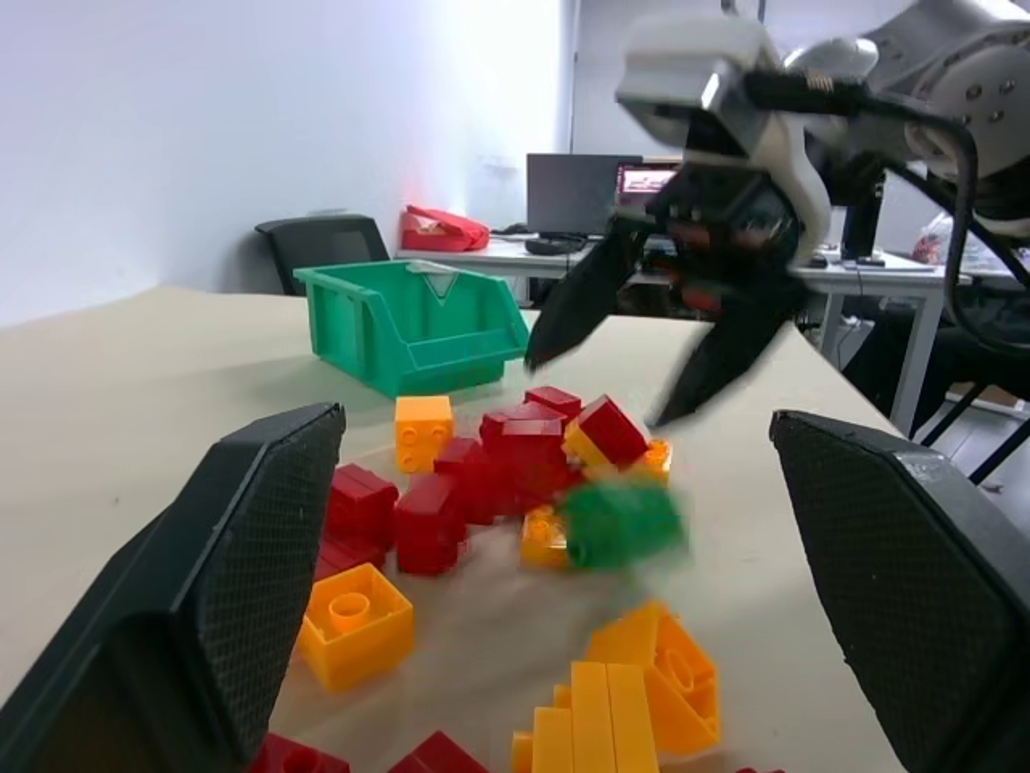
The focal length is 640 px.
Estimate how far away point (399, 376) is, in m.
0.45
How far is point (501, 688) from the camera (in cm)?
21.0
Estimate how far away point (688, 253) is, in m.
0.26
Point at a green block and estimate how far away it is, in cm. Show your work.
Pixel: (623, 522)
Endpoints: (567, 534), (675, 510)
Size in the image = √((675 − 567)² + (534 − 510)²) = 111 px
True size ≈ 4.6 cm
Depth = focal length × true size / size in the image = 640 × 4.6 / 111 = 26.5 cm
